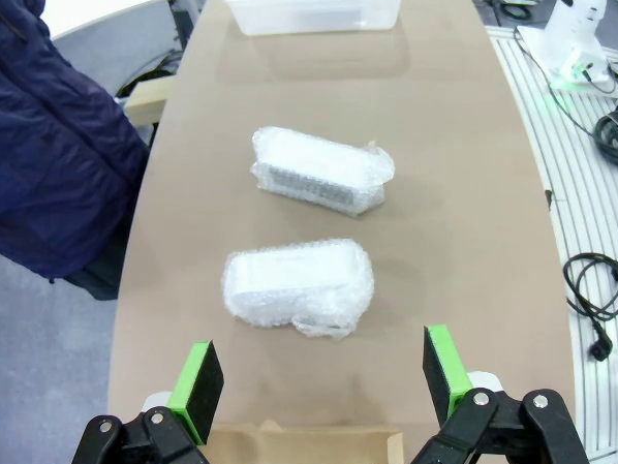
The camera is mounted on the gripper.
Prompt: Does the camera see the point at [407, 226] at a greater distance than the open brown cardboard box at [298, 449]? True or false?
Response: True

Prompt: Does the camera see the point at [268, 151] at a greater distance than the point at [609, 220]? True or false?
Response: False

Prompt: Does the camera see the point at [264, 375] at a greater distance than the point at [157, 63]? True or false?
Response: False

